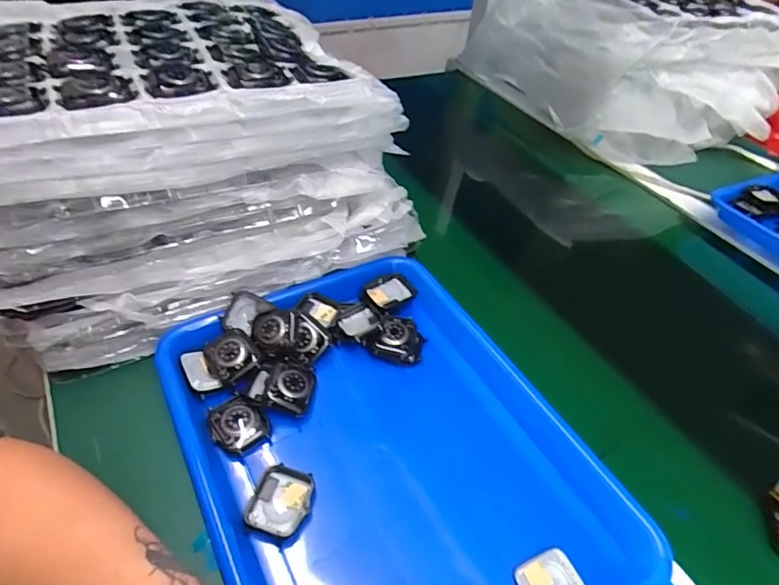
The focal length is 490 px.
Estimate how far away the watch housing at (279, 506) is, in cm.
32.6
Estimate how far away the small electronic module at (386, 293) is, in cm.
46.2
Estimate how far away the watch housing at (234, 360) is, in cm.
39.1
